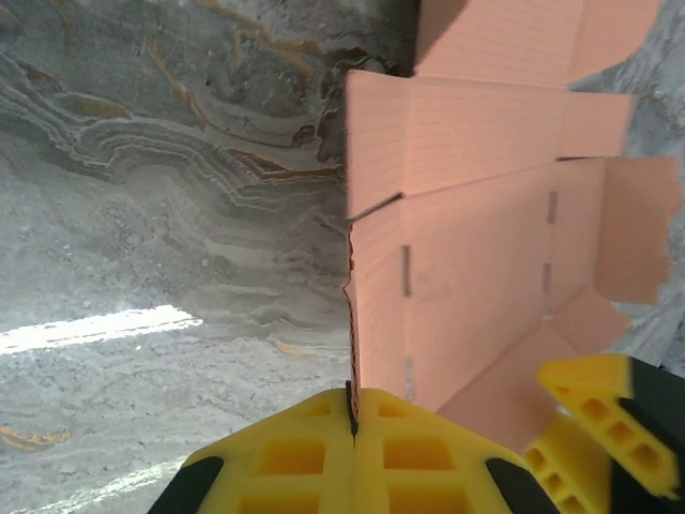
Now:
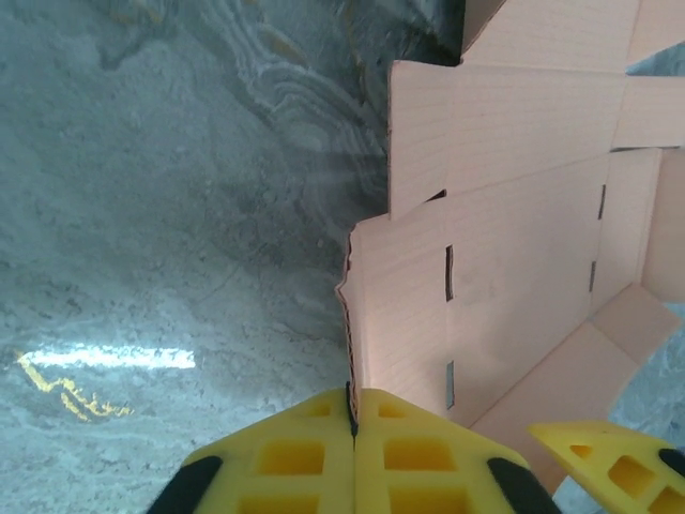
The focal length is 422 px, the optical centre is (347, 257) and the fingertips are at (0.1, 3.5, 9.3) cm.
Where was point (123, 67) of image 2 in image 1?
out of view
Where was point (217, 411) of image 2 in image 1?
[154, 416]
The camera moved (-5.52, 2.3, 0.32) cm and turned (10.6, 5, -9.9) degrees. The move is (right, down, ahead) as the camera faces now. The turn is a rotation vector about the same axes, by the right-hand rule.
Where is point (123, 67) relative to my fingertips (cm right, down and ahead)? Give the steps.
Same point in image 1: out of view, so can't triangulate
Estimated depth ≈ 9.1 cm
Right of the camera = (x − centre x) × depth / focal length = (123 − 347) × 9.1 / 422 = -4.8 cm
Down from the camera = (y − centre y) × depth / focal length = (67 − 257) × 9.1 / 422 = -4.1 cm
Offset = (right, down, depth) − fingertips = (-4.8, -4.1, 9.1) − (0.1, 3.5, 9.3) = (-4.9, -7.6, -0.2) cm
Between the fingers? no
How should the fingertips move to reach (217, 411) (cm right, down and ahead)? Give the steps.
Same point in image 1: (154, 416)
Lens distortion: small
Without the rotation = (154, 416) rotated by (-10.6, -5, 9.9) degrees = (52, 478)
Parallax in x = 52 − 217 = -165 px
Pixels from centre = 52 − 347 = -295 px
Depth = (focal length × move right − pixels from centre × move ahead) / parallax = (422 × (-5.52) − (-295) × 0.32) / (-165) = (-2329.44 − (-94.4)) / (-165) = -2235.04 / (-165) = 13.5 cm
Right of the camera = (x − centre x) × depth / focal length = (217 − 347) × 13.5 / 422 = -4.2 cm
Down from the camera = (y − centre y) × depth / focal length = (411 − 257) × 13.5 / 422 = 4.9 cm
Offset = (right, down, depth) − fingertips = (-4.2, 4.9, 13.5) − (0.1, 3.5, 9.3) = (-4.3, 1.4, 4.2) cm
Between the fingers? no
